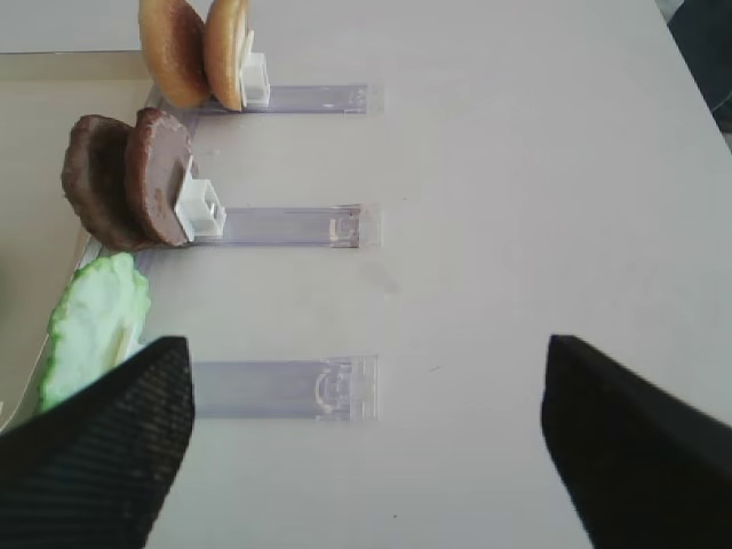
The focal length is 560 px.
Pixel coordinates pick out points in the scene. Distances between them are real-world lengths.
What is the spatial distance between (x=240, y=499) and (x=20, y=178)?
25.6 cm

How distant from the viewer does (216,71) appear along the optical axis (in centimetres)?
36.1

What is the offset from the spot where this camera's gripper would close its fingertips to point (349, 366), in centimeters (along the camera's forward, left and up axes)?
(17.4, 1.0, -3.3)

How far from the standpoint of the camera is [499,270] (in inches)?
13.09

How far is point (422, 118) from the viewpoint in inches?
16.23

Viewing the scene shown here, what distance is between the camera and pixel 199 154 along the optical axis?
1.269 ft

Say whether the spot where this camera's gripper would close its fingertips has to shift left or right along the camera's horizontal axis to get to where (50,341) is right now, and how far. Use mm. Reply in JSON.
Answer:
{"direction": "left", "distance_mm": 127}

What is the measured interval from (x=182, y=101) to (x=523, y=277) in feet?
0.817

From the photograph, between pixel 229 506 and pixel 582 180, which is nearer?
pixel 229 506

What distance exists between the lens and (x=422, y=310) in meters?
0.317

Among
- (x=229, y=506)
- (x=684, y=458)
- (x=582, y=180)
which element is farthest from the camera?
(x=582, y=180)

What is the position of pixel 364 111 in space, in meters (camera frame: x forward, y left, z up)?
(0.415, 0.004, 0.108)

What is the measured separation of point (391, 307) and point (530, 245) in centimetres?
9.7

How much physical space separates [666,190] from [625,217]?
0.134 ft

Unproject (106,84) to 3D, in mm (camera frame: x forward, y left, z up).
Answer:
(420, 196, 129)

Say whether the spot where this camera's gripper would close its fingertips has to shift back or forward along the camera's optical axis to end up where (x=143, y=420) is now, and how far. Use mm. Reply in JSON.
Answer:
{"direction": "back", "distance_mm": 25}

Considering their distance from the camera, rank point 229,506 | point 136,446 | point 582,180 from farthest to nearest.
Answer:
1. point 582,180
2. point 229,506
3. point 136,446

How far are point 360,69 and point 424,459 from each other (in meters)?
0.304

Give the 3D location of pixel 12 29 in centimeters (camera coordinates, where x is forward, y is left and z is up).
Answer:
(47.0, 29.9, 19.1)

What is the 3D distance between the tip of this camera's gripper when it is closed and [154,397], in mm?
44

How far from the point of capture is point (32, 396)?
0.911 ft

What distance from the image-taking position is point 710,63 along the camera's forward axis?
97.8 cm

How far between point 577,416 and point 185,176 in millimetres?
266

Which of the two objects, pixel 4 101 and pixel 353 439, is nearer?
pixel 353 439

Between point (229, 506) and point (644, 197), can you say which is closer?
point (229, 506)

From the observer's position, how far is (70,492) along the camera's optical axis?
0.074 metres

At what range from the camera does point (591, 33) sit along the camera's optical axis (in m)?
0.476
